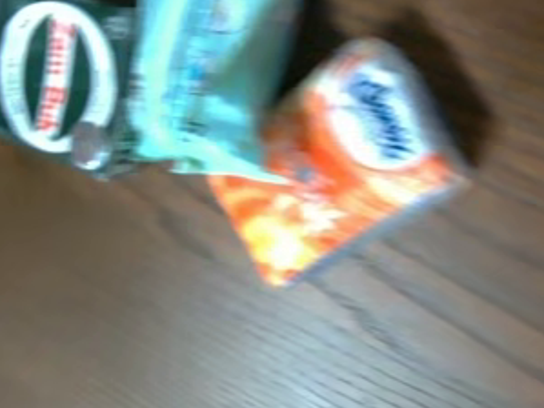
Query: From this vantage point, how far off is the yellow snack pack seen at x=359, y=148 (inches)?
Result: 6.9 inches
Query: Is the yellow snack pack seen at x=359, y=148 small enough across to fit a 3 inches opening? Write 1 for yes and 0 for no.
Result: 1
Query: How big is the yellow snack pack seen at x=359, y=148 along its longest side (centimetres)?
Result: 7.6 centimetres
